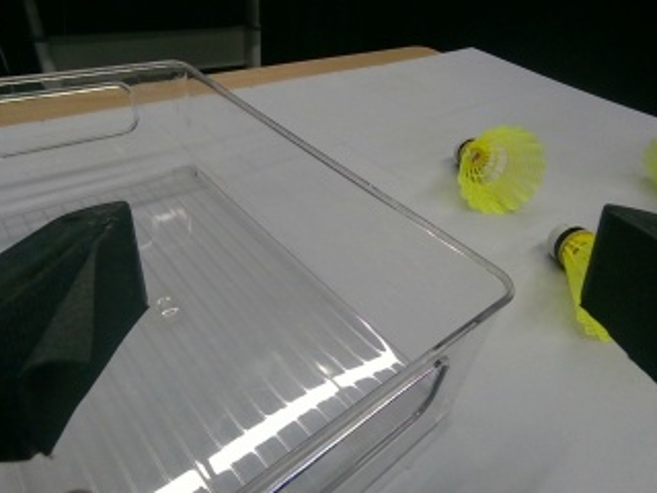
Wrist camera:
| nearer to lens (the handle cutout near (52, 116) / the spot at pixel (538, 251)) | the handle cutout near (52, 116) |
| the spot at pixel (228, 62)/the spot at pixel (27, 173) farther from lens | the spot at pixel (228, 62) |
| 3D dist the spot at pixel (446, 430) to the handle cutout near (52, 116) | 0.26 m |
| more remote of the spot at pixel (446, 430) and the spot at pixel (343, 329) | the spot at pixel (343, 329) |
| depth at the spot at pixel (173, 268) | 0.25 m |
